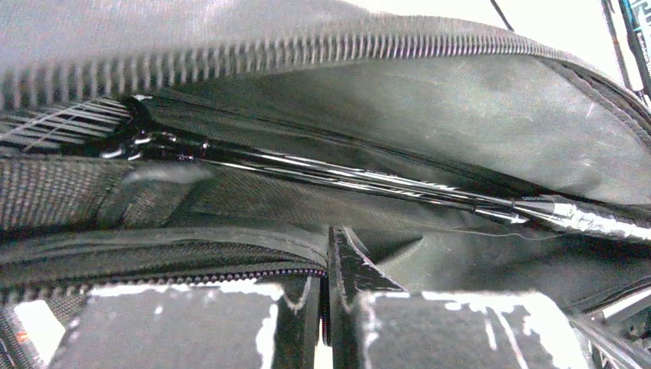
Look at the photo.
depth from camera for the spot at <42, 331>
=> 20.5 cm
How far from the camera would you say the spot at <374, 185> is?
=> 21.1 cm
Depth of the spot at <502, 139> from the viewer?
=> 18.7 cm
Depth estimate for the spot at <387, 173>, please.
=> 20.9 cm
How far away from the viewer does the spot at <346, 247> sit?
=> 10.8 cm
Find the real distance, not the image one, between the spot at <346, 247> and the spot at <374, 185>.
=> 10.7 cm
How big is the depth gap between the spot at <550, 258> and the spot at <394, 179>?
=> 7.2 cm
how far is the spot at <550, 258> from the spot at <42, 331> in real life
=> 37.9 cm
